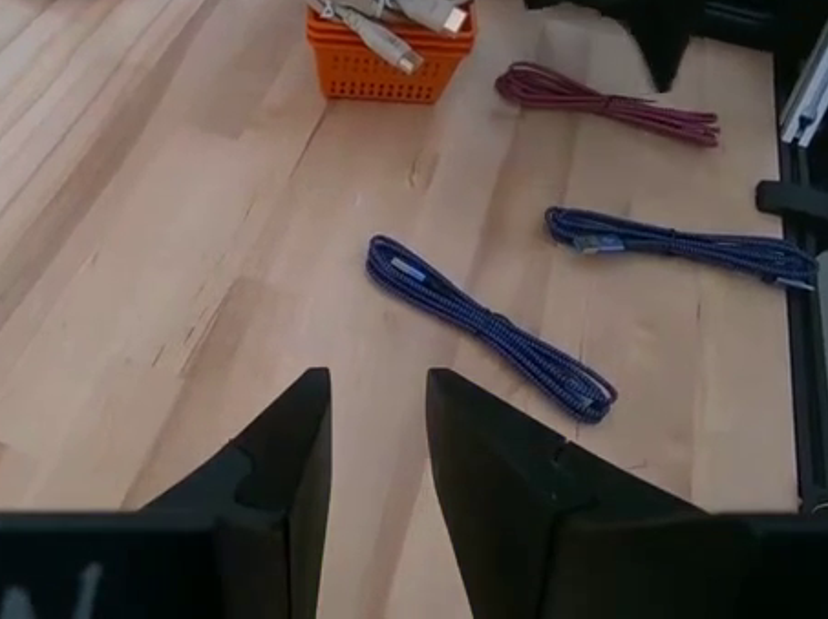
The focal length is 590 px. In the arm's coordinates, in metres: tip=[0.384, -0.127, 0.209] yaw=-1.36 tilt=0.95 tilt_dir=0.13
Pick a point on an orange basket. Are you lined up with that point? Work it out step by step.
Orange basket: pixel (357, 77)
Spot straight below the gripper: (306, 580)
Offset right in the picture ≈ 0.027 m
Offset up in the picture ≈ 0.323 m
Picture right, in the arm's axes = (cos(yaw), sin(yaw)) = (cos(-1.36), sin(-1.36)) = (0.209, -0.978)
Picture up, in the arm's axes = (-sin(yaw), cos(yaw)) = (0.978, 0.209)
Move = offset right · picture right + offset up · picture up = 0.027 · (0.209, -0.978) + 0.323 · (0.978, 0.209) = (0.322, 0.041) m
Target = tip + move = (0.384, -0.127) + (0.322, 0.041) = (0.706, -0.086) m
Distance to move = √(0.322² + 0.041²) = 0.325 m
Lined up (within 0.02 m)? 0.325 ≥ 0.02, so no
